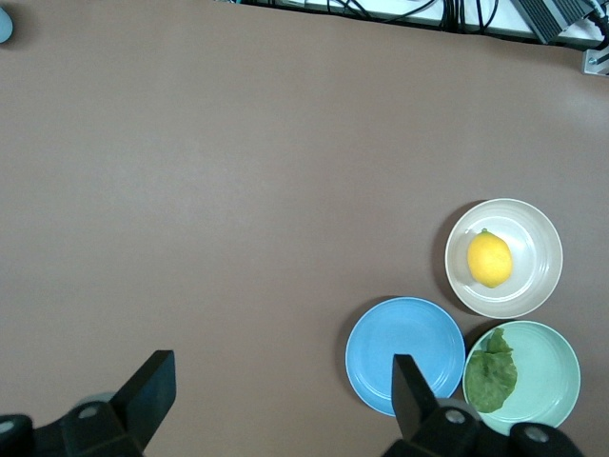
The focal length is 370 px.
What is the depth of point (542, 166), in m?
0.63
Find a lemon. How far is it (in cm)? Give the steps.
Location: (488, 258)
Endpoints: (468, 249), (511, 271)
Size in pixels = √((511 - 468)² + (271 - 249)²) = 48 px
Physical size ≈ 7.2 cm
Distance from the camera = focal length × physical size / size in pixels = 370 × 7.2 / 48 = 55.5 cm
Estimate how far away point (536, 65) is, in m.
0.63
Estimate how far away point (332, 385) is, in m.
0.62
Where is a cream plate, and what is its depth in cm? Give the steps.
Location: (533, 238)
Endpoints: (503, 198), (503, 318)
Size in pixels = 318 - 198 = 120 px
Physical size ≈ 19.9 cm
Distance from the camera = focal length × physical size / size in pixels = 370 × 19.9 / 120 = 61.4 cm
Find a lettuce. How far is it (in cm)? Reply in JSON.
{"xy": [490, 373], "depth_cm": 61.2}
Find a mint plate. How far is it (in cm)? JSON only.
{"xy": [548, 375], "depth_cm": 62.4}
